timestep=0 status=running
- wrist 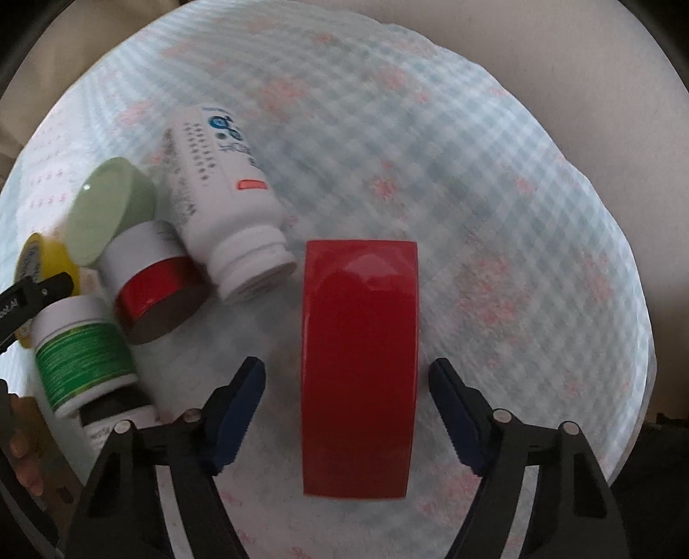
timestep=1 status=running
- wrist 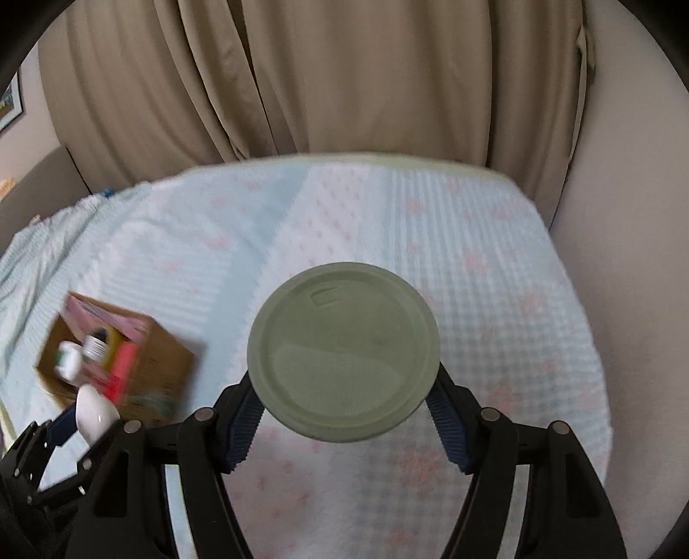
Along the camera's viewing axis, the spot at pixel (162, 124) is 0.565 m out.
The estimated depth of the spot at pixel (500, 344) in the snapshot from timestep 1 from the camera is 0.268 m.
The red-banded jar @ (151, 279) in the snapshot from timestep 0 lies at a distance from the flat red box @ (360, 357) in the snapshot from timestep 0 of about 0.080 m.
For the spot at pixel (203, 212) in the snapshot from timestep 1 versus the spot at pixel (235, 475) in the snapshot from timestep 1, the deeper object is the spot at pixel (203, 212) in the snapshot from timestep 1.
